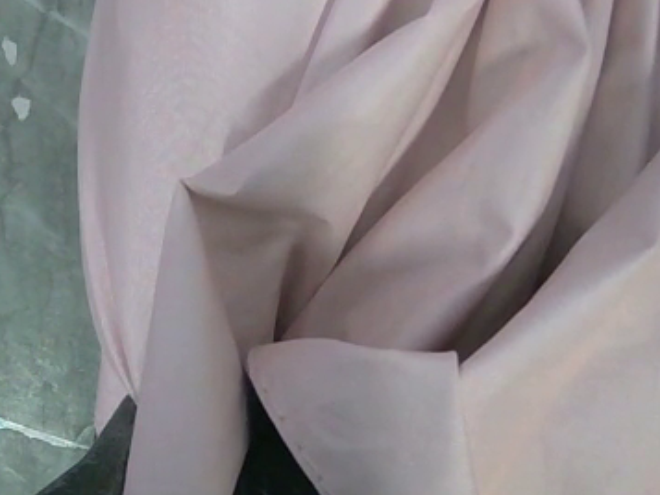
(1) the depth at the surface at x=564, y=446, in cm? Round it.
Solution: About 10 cm.
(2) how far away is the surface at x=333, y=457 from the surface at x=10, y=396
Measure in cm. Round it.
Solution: About 11 cm.
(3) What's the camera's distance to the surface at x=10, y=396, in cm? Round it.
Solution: About 17 cm.
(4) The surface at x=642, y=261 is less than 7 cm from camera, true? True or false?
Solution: False.
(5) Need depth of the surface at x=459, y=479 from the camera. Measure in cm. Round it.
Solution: About 9 cm.
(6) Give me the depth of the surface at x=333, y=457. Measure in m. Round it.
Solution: About 0.09 m.
